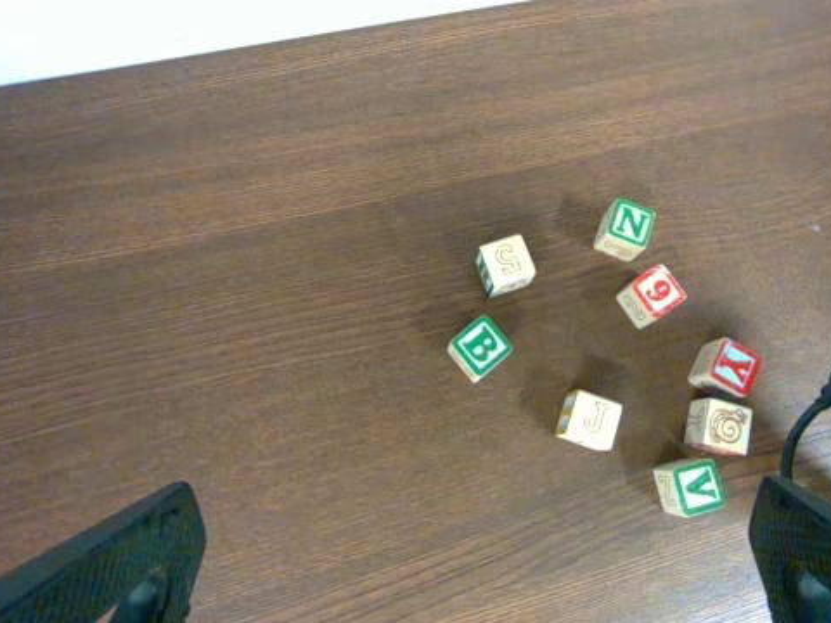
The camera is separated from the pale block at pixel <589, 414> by 359 millimetres.
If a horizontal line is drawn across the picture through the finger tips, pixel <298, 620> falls below it.
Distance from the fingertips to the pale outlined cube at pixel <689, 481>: 300 millimetres.
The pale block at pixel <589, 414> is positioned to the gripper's right.
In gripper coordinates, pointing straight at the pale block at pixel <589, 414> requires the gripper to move down.
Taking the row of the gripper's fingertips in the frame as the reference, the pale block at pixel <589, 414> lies above it.
